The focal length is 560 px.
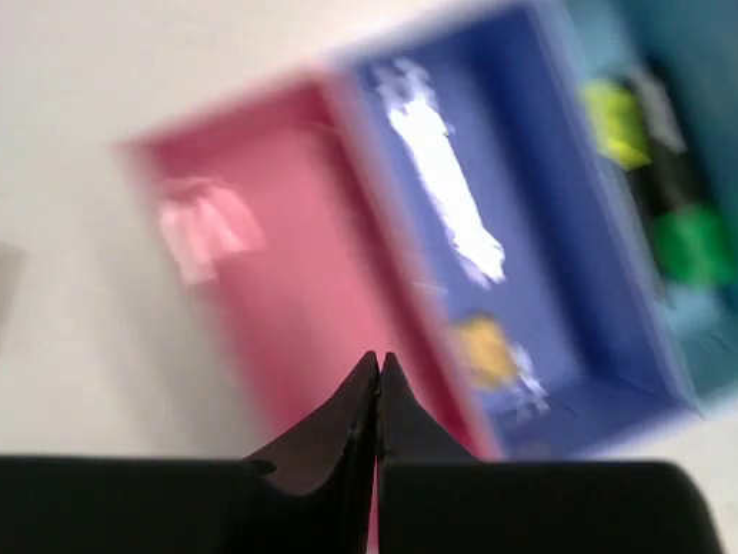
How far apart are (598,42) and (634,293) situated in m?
0.13

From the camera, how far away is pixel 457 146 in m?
0.26

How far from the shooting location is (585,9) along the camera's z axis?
0.23 m

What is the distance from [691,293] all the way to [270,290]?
0.21 m

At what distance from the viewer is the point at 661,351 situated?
0.20 meters

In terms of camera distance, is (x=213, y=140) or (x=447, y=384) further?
(x=447, y=384)

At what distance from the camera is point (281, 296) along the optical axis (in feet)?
0.87

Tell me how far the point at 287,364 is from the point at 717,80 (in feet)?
0.74

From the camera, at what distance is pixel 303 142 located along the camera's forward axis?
26.0 cm

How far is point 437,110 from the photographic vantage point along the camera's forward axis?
10.29 inches

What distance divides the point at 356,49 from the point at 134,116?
0.11 m

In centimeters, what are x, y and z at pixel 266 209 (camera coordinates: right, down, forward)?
(-4.7, -3.1, 26.3)

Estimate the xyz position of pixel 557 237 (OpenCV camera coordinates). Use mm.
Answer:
(88, -18, 258)

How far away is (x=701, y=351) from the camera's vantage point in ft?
0.81

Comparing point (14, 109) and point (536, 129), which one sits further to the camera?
point (14, 109)

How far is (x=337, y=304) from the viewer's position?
0.27 metres

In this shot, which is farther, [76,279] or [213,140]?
[76,279]

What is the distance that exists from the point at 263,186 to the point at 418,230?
7.5 cm

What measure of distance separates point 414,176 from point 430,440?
191mm

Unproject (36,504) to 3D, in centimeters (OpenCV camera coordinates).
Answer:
(-1.9, 1.3, 3.3)

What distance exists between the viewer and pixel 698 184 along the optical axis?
25.1 cm
